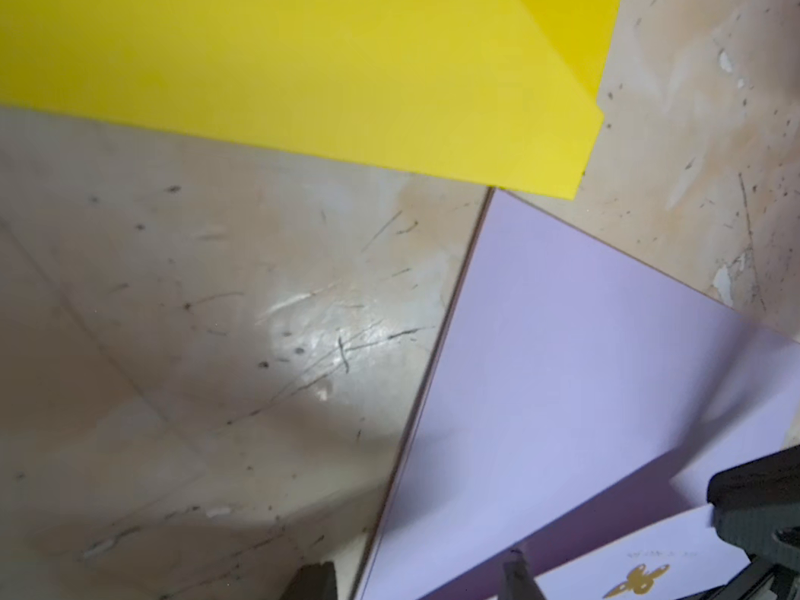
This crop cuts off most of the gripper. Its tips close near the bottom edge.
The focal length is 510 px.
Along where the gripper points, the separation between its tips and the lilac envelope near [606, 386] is 0.053 m.
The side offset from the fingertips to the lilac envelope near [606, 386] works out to 0.055 m right.
